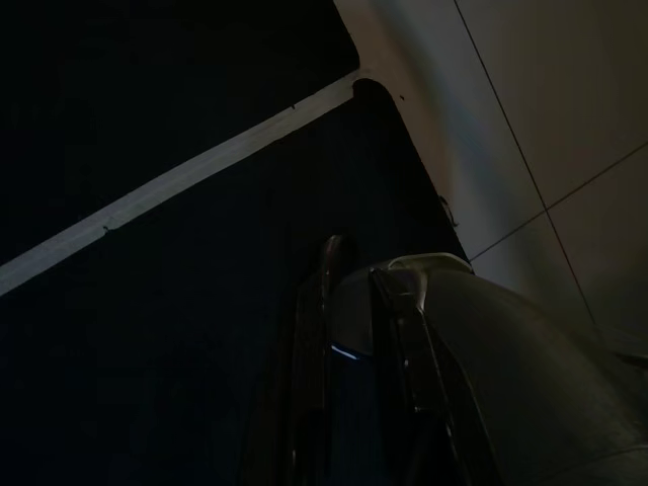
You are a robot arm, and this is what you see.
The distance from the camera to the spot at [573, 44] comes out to 32 inches.
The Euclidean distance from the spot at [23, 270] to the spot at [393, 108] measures 24 inches.
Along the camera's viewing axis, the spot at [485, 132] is 30 inches out.
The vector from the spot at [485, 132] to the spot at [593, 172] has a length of 11 inches.
